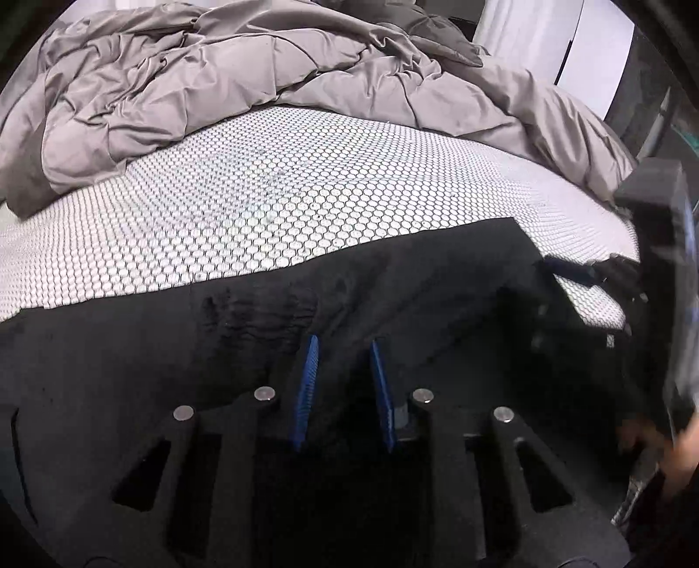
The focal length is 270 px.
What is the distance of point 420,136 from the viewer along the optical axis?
41.9 centimetres

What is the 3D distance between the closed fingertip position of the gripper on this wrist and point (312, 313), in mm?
31

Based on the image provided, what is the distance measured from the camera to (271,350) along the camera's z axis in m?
0.137

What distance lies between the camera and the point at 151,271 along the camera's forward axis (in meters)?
0.170

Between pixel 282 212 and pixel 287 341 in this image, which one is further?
pixel 282 212

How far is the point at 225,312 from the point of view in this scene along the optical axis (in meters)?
0.148

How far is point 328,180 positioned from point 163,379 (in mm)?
238

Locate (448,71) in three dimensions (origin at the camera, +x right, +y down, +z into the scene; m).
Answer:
(0.245, -0.477, 0.447)

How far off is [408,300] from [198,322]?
0.126m

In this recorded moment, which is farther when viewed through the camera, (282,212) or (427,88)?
(427,88)

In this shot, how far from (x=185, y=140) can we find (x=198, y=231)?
0.226 meters

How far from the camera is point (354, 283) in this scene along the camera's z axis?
16.3 cm

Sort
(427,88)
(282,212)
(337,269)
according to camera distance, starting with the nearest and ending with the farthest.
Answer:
1. (337,269)
2. (282,212)
3. (427,88)

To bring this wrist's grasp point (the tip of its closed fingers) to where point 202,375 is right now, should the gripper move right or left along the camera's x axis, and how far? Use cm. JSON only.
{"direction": "left", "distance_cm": 7.4}

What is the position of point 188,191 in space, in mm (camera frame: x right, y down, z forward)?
(-161, -90, 238)

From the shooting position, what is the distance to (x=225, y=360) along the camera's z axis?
0.427 feet

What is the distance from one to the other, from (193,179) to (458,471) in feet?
1.054

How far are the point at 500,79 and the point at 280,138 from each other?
53.0 cm

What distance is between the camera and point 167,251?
0.604 ft

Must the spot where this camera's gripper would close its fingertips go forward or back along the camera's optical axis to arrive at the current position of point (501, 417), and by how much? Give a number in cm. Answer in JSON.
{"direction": "back", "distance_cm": 6.8}

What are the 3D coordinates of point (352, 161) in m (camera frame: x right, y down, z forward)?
(0.014, -0.144, 0.310)

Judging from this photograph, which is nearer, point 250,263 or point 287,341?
point 287,341

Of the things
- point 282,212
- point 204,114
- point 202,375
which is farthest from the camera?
point 204,114

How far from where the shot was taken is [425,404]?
0.074 meters

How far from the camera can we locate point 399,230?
0.763ft

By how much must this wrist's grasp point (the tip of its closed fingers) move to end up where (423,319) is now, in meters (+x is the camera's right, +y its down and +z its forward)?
(0.048, -0.011, 0.020)

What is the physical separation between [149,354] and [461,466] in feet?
0.525
